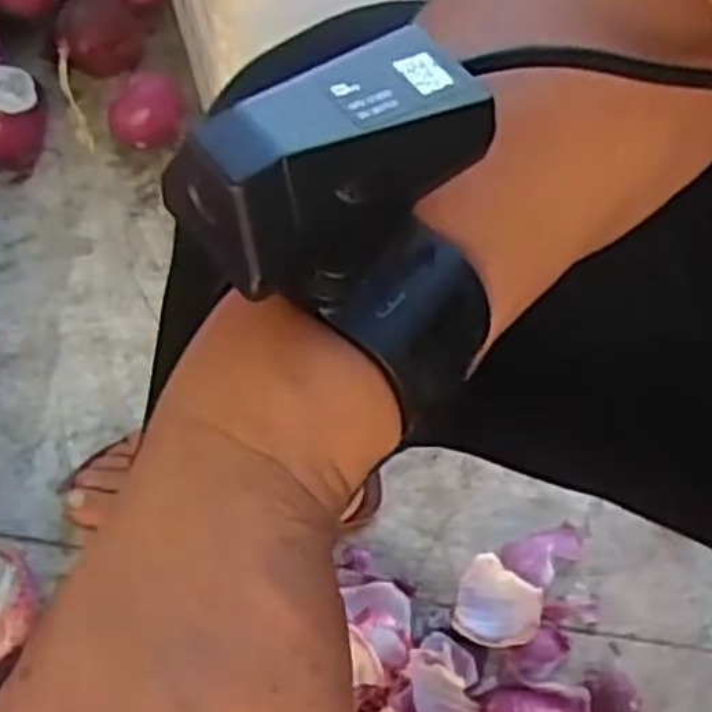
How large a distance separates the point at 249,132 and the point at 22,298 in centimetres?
66.8

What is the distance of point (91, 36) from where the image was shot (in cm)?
83.6

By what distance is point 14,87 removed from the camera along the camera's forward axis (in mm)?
794

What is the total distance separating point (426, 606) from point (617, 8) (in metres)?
0.546

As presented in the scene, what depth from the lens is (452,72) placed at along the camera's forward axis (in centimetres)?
20.2

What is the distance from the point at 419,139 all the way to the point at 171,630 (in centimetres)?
11.4

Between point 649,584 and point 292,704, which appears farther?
point 649,584

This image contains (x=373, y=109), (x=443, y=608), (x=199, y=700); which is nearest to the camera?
(x=199, y=700)

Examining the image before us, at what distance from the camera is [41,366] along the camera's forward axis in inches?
29.76

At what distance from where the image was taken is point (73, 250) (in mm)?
813

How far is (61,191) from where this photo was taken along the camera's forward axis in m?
0.838

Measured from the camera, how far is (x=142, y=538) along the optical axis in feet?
0.606

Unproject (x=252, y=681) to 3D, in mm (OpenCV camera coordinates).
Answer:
(-20, 64, 171)

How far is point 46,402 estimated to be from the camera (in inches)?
29.28

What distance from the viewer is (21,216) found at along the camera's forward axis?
818 millimetres

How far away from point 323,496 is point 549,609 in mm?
574

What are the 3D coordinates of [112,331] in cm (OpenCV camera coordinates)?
(-21.7, -2.1, 78.3)

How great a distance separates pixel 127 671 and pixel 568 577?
0.615m

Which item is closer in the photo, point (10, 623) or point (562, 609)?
point (10, 623)

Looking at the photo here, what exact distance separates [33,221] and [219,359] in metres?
0.683

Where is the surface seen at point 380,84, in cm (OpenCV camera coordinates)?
(0.5, -5.6, 19.1)

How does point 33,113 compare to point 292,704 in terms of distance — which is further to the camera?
point 33,113

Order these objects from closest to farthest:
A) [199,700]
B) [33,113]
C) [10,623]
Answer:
[199,700]
[10,623]
[33,113]
